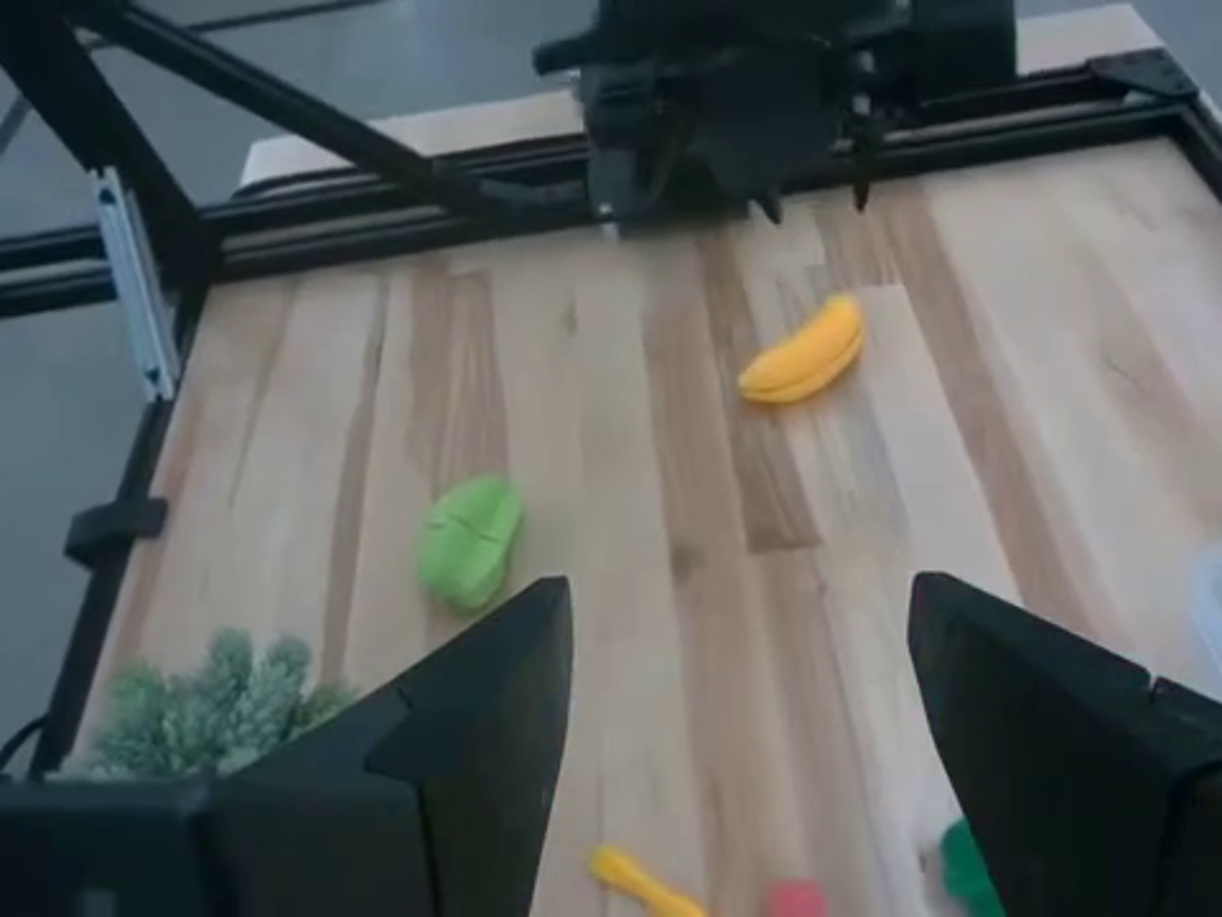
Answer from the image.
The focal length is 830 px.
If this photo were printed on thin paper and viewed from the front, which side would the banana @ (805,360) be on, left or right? Right.
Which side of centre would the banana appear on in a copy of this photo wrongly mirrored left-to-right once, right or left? Left.
